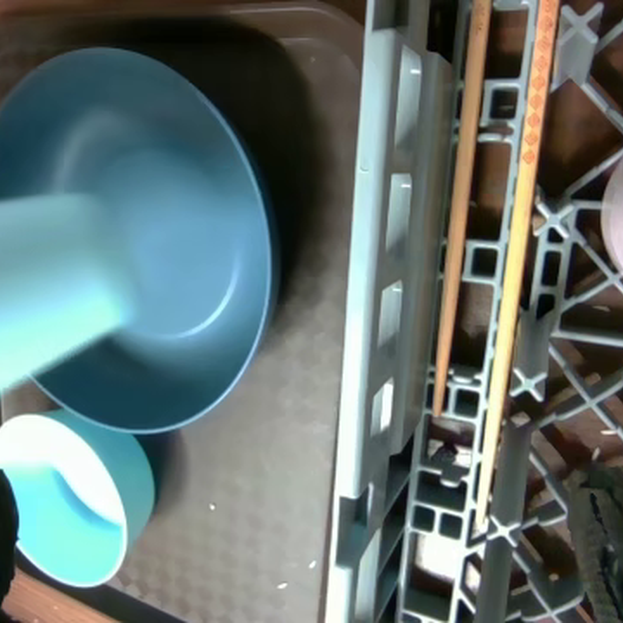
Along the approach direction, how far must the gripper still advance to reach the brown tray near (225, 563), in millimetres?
196
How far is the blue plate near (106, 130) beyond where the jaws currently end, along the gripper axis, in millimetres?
267
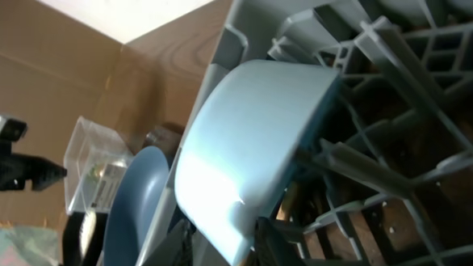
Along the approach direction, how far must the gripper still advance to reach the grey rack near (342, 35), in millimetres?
146
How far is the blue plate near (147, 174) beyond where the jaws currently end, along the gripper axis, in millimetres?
283
